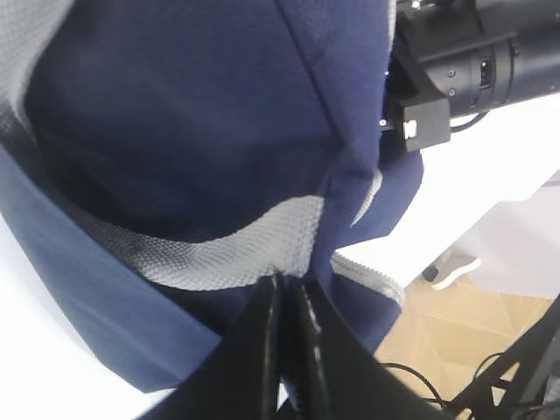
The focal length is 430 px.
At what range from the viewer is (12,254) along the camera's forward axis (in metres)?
0.237

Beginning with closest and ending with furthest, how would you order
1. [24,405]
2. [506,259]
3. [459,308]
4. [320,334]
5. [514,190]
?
[320,334] → [24,405] → [514,190] → [506,259] → [459,308]

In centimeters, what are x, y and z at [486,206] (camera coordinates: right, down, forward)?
(21.6, 1.1, 45.4)

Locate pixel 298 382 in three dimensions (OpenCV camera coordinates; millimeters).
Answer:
(4, 41, 96)

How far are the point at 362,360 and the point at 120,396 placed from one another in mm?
233

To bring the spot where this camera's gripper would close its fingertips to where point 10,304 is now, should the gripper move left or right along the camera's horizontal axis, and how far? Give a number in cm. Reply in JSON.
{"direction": "left", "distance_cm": 14.9}

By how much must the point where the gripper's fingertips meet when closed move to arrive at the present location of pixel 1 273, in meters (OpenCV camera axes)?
(-0.153, 0.006, 0.114)

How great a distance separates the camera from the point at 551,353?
0.524m

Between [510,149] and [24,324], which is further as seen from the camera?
[510,149]

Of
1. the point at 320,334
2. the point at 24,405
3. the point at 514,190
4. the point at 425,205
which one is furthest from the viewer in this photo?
the point at 514,190

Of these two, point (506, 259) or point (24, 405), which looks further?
point (506, 259)

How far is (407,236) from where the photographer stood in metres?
0.395

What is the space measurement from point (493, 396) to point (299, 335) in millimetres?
585

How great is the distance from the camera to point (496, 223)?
1.172m

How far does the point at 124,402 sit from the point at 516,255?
1215mm

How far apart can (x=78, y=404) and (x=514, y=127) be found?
1.598 feet

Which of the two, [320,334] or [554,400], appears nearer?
[320,334]

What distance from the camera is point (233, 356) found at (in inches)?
3.10

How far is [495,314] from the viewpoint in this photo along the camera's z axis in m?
1.539

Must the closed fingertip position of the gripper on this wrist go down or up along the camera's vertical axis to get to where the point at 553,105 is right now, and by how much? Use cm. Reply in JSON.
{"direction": "up", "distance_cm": 14.6}

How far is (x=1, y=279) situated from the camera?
0.768ft

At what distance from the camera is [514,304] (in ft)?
5.251

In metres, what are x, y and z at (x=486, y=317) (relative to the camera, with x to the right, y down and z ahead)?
(0.722, 0.423, 1.517)

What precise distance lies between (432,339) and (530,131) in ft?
3.448

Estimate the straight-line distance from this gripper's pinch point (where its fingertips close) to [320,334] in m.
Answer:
0.035

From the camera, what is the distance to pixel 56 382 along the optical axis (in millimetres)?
244

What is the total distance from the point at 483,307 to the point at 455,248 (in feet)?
1.041
